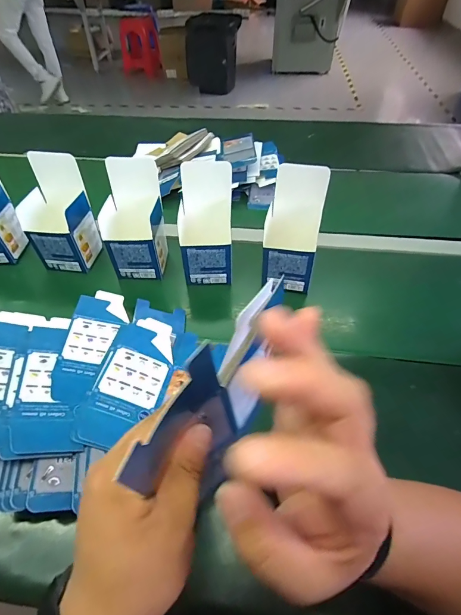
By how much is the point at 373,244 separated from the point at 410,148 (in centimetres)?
30.7

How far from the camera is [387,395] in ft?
1.563

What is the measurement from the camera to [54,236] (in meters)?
0.565

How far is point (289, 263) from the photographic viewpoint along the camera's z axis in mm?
535

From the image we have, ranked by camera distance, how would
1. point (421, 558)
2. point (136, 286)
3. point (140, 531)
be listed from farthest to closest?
1. point (136, 286)
2. point (421, 558)
3. point (140, 531)

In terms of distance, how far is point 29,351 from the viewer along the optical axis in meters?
0.417

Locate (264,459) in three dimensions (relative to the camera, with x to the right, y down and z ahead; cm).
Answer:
(1.2, 5.2, 11.5)

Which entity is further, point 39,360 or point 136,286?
point 136,286

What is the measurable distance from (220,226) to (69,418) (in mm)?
333

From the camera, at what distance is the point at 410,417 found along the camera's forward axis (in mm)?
458

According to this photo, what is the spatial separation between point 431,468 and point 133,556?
42.0 cm

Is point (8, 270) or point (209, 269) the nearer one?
point (209, 269)

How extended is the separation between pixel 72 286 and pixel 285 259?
16.49 inches

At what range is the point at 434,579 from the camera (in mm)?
216

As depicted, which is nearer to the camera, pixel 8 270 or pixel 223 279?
pixel 223 279

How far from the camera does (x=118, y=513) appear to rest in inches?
7.22

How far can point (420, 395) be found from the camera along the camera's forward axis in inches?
17.60

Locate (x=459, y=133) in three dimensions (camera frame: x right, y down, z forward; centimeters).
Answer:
(63.7, -48.3, 92.6)

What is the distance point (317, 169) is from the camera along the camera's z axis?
0.498 m

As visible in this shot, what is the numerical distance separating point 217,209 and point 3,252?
0.414m

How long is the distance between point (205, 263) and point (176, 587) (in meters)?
0.435

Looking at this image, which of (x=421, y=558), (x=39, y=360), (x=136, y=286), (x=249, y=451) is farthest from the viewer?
(x=136, y=286)

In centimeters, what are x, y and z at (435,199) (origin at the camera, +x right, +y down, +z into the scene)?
(47.0, -24.7, 76.6)
